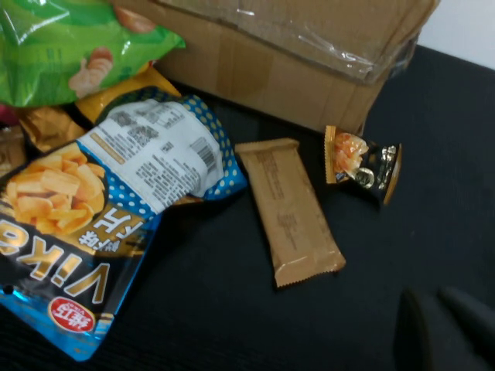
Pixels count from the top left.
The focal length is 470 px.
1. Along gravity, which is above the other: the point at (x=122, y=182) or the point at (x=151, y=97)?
The point at (x=122, y=182)
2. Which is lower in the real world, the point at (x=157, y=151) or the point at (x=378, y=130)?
The point at (x=378, y=130)
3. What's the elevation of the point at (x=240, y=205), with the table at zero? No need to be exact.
0 centimetres
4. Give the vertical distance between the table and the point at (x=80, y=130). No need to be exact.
3 centimetres
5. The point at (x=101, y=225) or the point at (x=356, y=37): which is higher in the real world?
The point at (x=356, y=37)
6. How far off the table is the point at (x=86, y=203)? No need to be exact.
5 centimetres
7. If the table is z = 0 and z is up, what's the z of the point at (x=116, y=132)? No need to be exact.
6 centimetres
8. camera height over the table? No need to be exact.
37 centimetres
